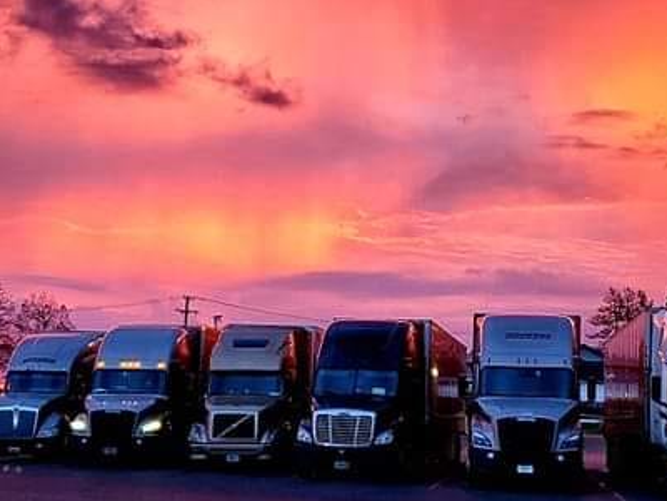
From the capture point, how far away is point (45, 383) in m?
42.8

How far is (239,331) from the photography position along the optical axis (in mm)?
39260

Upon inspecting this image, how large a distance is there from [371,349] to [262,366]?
3435 millimetres

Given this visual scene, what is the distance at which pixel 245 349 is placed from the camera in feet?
128

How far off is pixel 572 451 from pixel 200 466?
37.3 ft

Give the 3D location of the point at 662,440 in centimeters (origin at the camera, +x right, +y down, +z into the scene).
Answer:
(627, 361, 3044)

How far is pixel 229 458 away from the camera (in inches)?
1475

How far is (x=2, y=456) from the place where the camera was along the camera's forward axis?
42.7m

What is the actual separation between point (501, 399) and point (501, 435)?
132 centimetres

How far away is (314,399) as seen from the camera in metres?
36.0

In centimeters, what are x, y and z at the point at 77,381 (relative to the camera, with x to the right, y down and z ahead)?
(-677, 349, 4311)

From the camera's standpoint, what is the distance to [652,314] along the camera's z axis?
33.5 meters

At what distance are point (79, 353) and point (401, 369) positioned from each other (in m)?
11.3

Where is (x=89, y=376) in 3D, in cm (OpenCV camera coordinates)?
(-657, 341, 4383)

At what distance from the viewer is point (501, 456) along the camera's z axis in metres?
32.4

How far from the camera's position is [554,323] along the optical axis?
115 feet
